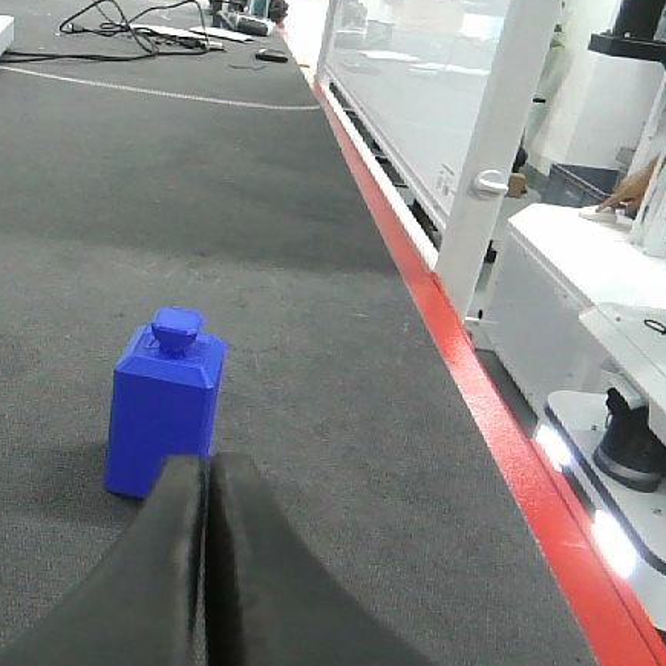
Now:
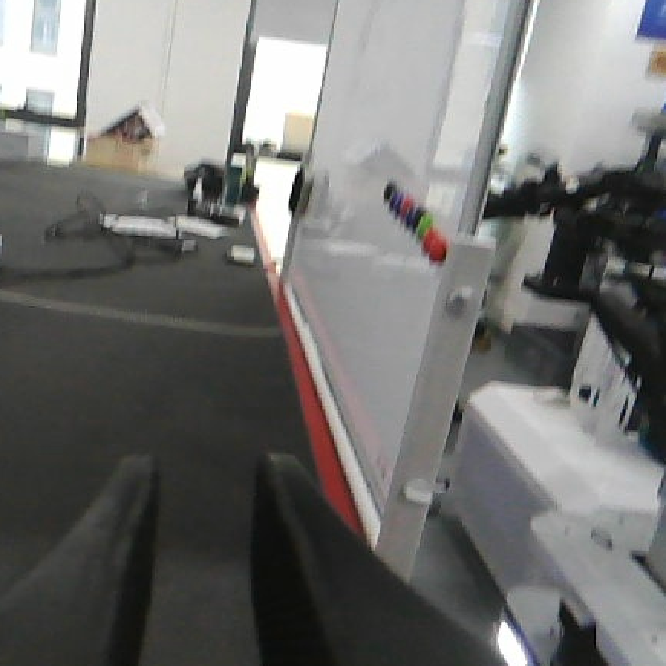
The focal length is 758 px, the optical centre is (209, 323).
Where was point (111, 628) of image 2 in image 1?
on the gripper
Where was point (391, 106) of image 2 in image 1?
out of view
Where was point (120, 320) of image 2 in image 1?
[145, 94]
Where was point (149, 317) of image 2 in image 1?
[177, 94]
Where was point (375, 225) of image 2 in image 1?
out of view
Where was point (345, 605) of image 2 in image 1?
on the gripper
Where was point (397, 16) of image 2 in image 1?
out of view
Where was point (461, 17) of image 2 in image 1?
out of view
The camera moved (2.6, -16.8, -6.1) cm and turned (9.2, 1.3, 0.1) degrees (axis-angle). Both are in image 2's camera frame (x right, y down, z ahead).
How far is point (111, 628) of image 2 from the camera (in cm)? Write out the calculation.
Match in image 1: it moves with the camera, so can't triangulate
Depth by eye ≈ 7.3 cm
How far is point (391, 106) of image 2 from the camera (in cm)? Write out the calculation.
Match in image 1: out of view, so can't triangulate
Depth by eye ≈ 107.3 cm
